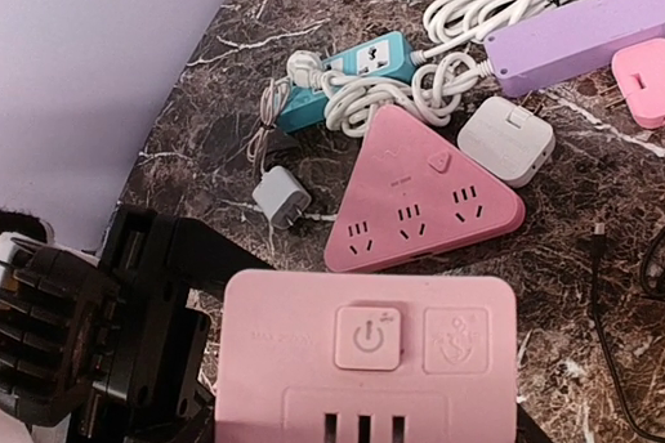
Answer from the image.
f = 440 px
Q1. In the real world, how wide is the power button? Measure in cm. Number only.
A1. 1.1

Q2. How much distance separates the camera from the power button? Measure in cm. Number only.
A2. 7.7

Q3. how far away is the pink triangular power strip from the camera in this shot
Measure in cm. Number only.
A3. 30.6

